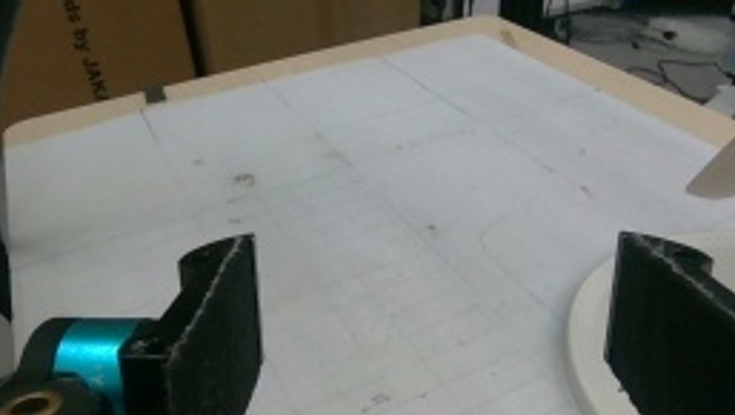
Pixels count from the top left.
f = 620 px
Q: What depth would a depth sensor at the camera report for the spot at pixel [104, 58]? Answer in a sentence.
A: Judging by eye, the spot at pixel [104, 58] is 1.876 metres from the camera.
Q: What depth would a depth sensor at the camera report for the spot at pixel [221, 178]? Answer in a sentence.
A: Judging by eye, the spot at pixel [221, 178] is 0.491 metres from the camera.
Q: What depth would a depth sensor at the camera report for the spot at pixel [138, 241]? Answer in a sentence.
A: Judging by eye, the spot at pixel [138, 241] is 0.425 metres from the camera.
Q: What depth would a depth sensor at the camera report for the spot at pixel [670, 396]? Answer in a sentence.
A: Judging by eye, the spot at pixel [670, 396] is 0.084 metres from the camera.
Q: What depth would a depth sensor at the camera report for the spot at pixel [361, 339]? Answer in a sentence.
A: Judging by eye, the spot at pixel [361, 339] is 0.334 metres from the camera.
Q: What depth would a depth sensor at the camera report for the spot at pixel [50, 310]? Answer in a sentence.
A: Judging by eye, the spot at pixel [50, 310] is 0.369 metres from the camera.
